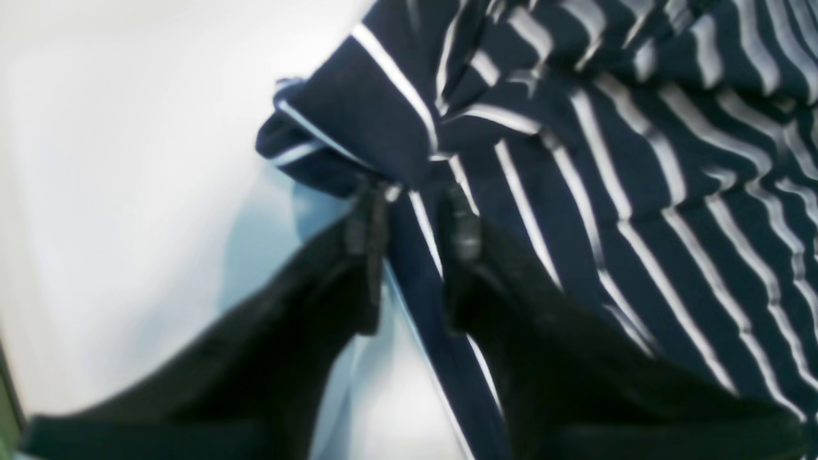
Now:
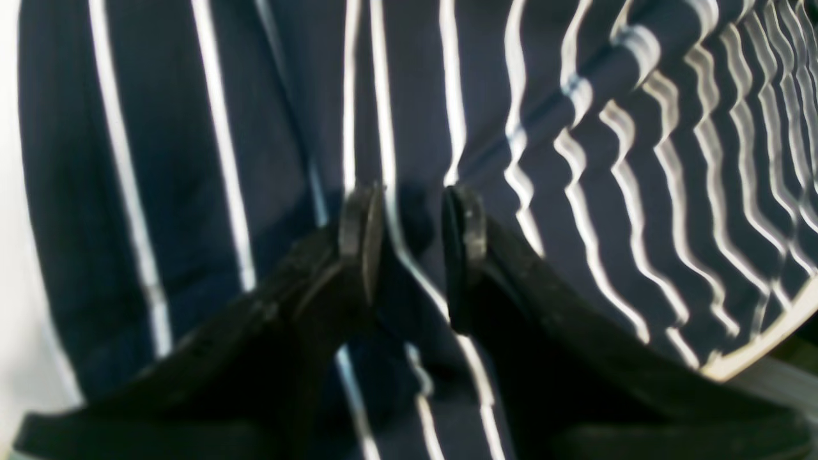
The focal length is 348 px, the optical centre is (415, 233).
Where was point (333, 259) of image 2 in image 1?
on the gripper
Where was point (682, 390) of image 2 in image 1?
on the gripper
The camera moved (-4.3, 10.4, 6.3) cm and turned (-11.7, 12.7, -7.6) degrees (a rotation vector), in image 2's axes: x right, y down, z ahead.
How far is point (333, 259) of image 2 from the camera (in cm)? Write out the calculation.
Match in image 1: it moves with the camera, so can't triangulate
Depth by eye ≈ 8.2 cm
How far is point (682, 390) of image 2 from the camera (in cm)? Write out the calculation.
Match in image 1: it moves with the camera, so can't triangulate
Depth by eye ≈ 4.9 cm
